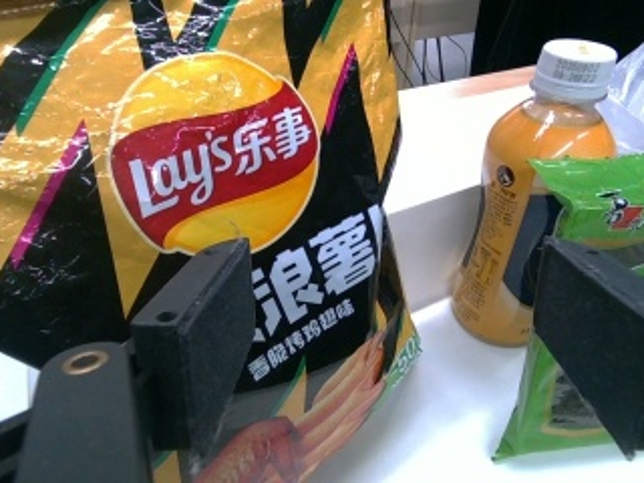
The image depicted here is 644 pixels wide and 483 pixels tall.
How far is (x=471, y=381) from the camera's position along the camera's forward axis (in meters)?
0.24

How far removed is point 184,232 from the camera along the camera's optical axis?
0.392 feet

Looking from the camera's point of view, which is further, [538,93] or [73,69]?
[538,93]

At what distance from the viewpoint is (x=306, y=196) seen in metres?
0.14

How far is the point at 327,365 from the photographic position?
15.1 centimetres

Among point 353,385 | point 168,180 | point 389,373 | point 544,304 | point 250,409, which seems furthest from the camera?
point 389,373

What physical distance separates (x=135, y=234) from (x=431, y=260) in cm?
19.1

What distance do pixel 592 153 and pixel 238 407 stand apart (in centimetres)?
17.7

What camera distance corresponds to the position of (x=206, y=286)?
79 mm

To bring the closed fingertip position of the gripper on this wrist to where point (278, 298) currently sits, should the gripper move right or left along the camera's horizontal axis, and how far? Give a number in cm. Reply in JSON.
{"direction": "left", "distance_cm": 3.0}

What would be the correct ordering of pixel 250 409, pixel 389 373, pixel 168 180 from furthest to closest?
pixel 389 373 → pixel 250 409 → pixel 168 180

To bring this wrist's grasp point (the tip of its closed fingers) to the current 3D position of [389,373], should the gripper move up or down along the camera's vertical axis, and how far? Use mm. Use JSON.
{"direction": "down", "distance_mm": 49}

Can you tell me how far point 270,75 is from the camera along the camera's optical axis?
0.427ft

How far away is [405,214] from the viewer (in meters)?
0.24

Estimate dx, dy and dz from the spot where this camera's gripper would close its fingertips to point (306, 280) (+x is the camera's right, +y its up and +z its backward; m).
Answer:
(-0.022, -0.005, -0.028)

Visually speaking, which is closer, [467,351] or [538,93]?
[538,93]

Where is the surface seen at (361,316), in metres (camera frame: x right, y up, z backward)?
(0.014, -0.027, -0.156)

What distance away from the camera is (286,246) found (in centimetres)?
13.5

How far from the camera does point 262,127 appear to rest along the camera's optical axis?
128 millimetres

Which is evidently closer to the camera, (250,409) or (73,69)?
(73,69)

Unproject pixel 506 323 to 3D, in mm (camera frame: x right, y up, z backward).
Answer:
(107, -47, -246)

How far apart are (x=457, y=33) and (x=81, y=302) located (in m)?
1.86

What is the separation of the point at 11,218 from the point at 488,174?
7.57 inches

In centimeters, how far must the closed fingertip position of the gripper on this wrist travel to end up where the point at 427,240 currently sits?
14.9

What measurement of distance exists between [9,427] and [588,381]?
0.312 ft

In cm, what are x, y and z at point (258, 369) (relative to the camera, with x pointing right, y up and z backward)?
(-1.9, -3.9, -13.6)

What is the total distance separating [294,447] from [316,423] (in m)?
0.01
